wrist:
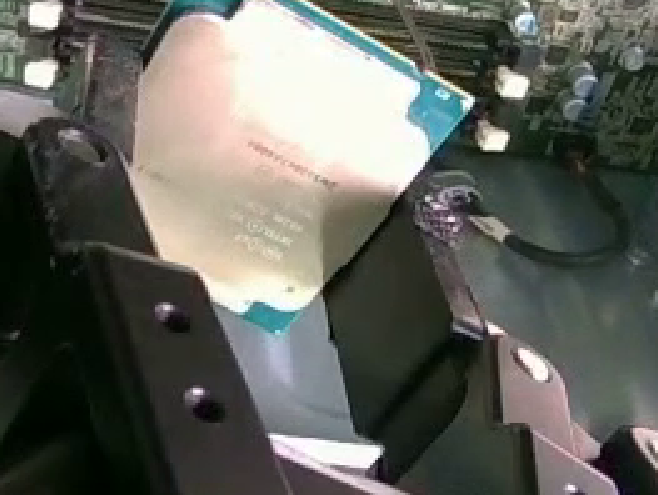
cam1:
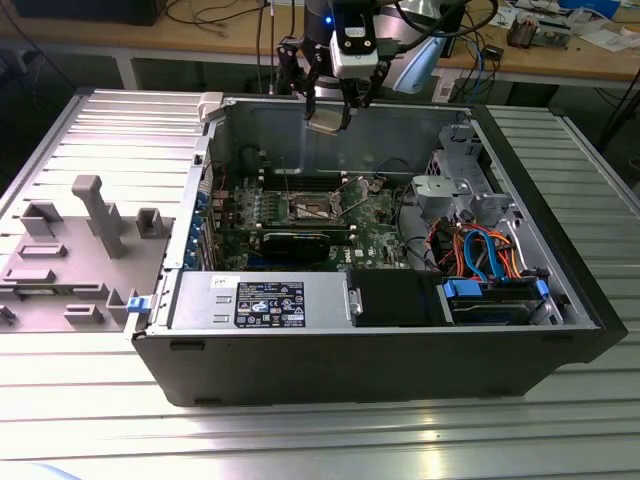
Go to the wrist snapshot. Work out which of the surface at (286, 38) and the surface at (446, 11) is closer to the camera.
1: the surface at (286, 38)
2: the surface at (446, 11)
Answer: 1
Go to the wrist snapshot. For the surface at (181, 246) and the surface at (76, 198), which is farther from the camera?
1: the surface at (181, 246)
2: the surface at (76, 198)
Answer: 1
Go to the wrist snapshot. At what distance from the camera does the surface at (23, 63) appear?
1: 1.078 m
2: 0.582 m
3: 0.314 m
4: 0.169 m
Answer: 3
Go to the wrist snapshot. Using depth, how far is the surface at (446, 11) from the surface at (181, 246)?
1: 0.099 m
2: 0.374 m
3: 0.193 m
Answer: 3
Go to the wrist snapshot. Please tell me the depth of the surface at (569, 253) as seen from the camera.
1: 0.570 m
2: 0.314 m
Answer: 2
